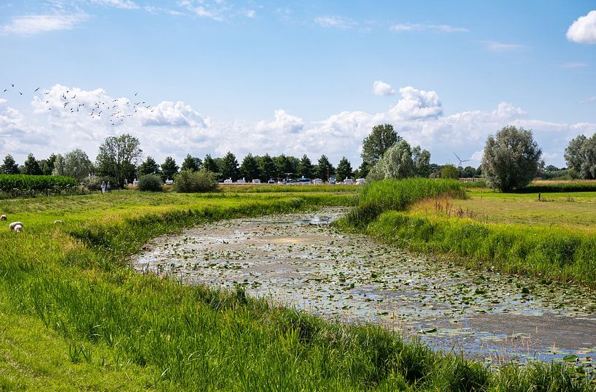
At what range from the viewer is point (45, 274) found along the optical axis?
47.1ft

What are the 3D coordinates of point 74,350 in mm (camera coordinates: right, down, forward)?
(-4113, 2827, 8898)

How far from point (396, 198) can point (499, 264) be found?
17.6m

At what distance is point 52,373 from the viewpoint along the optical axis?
791 cm

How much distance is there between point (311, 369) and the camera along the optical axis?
8609 mm

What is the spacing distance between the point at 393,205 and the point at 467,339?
26023 mm

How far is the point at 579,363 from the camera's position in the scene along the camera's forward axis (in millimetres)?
9836

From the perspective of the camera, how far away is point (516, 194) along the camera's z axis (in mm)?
64750

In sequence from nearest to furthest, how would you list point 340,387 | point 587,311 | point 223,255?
point 340,387 → point 587,311 → point 223,255

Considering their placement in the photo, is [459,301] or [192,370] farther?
[459,301]

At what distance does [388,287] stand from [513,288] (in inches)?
169

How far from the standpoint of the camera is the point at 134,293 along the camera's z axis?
508 inches

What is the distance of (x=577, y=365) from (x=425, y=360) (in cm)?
333

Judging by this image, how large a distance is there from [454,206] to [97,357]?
3133cm

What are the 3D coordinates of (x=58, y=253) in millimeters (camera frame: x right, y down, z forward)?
(-8867, 2136, 17953)

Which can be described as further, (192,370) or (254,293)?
(254,293)

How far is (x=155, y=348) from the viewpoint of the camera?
932 cm

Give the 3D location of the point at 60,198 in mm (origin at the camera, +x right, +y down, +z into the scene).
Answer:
(-25326, 233, 51594)

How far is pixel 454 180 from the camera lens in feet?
150

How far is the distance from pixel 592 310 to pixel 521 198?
1513 inches

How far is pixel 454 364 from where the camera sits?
845cm

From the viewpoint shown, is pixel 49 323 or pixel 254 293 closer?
pixel 49 323

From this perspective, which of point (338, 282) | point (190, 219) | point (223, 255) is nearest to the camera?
point (338, 282)
